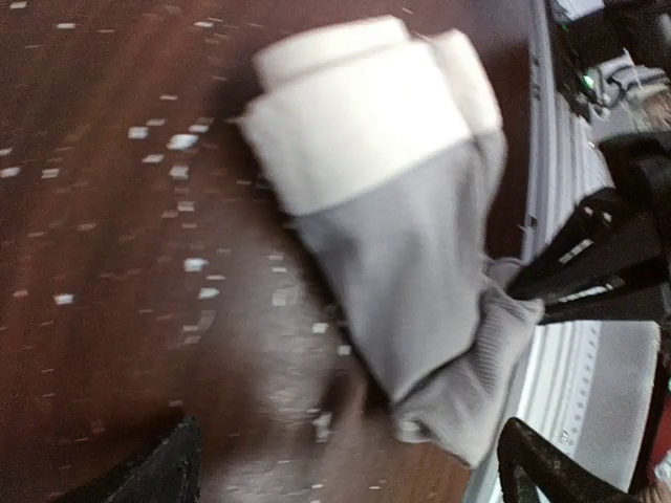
**Question:** How far ahead of the fingertips is the cloth at pixel 375,140, measured along the gripper's pointing direction? (Unit: mm) Return JSON.
**Answer:** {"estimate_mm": 38}

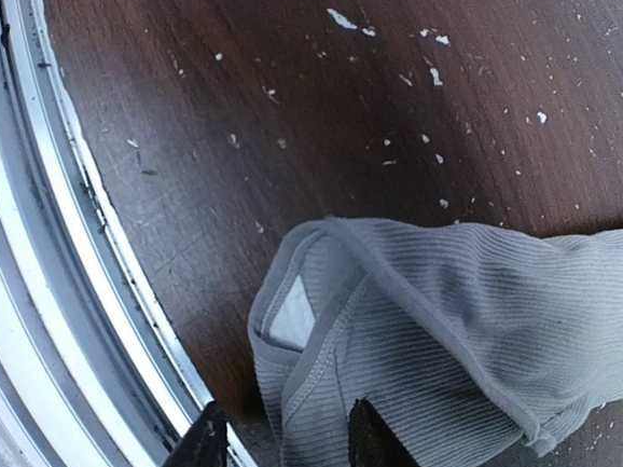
**Question:** How far ahead of the fingertips is the cloth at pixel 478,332, measured along the gripper's pointing direction? (Unit: mm) Return JSON.
**Answer:** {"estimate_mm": 11}

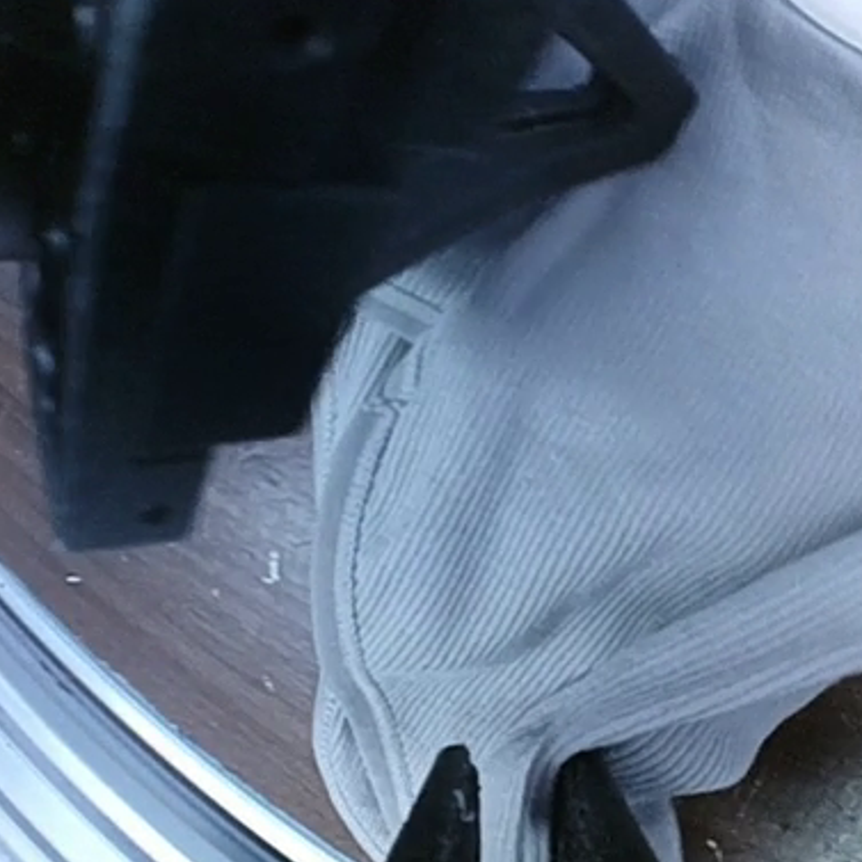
**Question:** How far ahead of the fingertips is the cloth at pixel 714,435, measured along the gripper's pointing direction? (Unit: mm) Return JSON.
**Answer:** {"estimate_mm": 47}

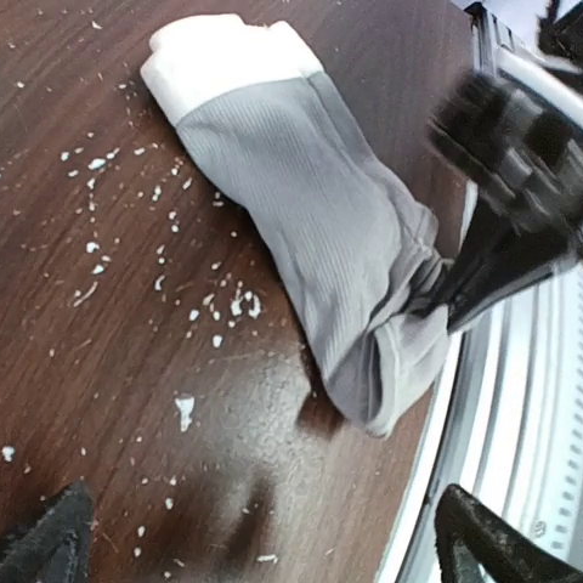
**Question:** How far ahead of the fingertips is the cloth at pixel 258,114, measured along the gripper's pointing direction? (Unit: mm) Return JSON.
**Answer:** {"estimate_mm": 123}

